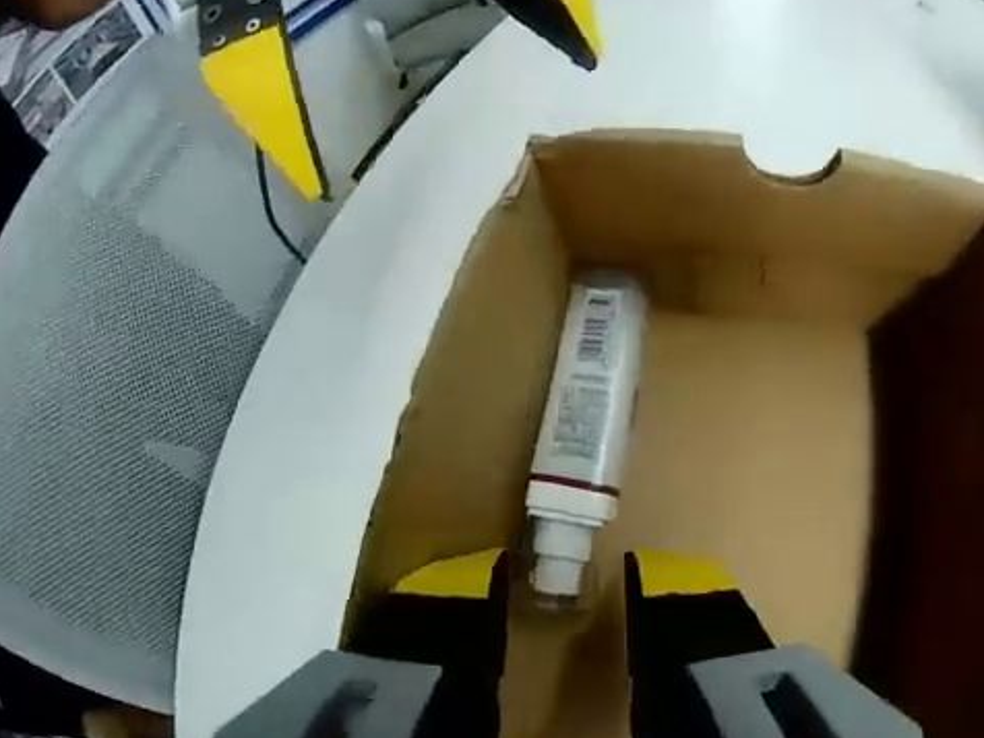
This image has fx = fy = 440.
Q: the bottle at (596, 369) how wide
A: Approx. 2.8 centimetres
